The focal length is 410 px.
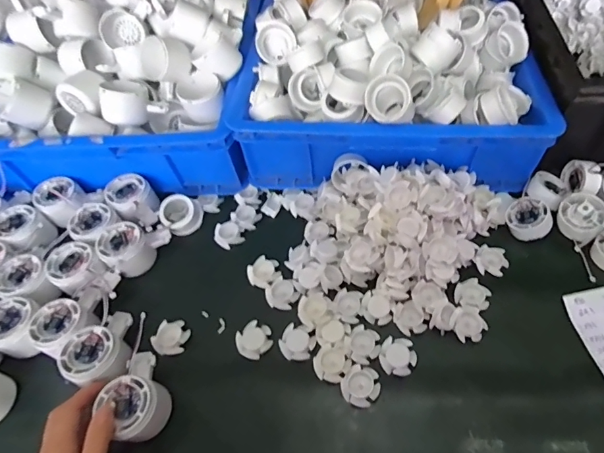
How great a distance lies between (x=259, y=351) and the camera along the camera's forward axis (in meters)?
0.480

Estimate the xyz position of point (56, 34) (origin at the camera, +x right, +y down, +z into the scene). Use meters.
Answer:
(-0.333, -0.267, 0.611)

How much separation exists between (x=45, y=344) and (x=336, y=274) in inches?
12.70

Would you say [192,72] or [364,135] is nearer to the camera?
[364,135]

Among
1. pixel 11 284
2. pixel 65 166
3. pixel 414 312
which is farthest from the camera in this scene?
pixel 65 166

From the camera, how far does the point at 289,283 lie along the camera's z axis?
519 millimetres

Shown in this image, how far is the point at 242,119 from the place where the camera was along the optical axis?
1.703ft

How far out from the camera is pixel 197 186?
0.618 m

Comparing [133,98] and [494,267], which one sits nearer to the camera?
[494,267]

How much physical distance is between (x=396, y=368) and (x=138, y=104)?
0.476m

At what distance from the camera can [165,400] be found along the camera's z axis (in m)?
0.454

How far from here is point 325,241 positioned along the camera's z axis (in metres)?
0.525

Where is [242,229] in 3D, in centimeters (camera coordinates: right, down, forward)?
(-7.8, 0.4, 58.3)

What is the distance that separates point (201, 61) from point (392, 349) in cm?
45.0

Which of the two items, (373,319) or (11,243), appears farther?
(11,243)

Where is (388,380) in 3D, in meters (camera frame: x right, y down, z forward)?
(0.105, 0.181, 0.472)

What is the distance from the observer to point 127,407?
427mm

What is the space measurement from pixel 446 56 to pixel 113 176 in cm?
48.8

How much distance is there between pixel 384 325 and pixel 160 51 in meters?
0.495

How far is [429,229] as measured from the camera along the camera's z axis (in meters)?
0.487

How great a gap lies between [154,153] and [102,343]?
9.46 inches

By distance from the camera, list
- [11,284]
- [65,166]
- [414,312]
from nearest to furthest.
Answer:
[414,312]
[11,284]
[65,166]

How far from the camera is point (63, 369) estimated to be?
46.0 centimetres
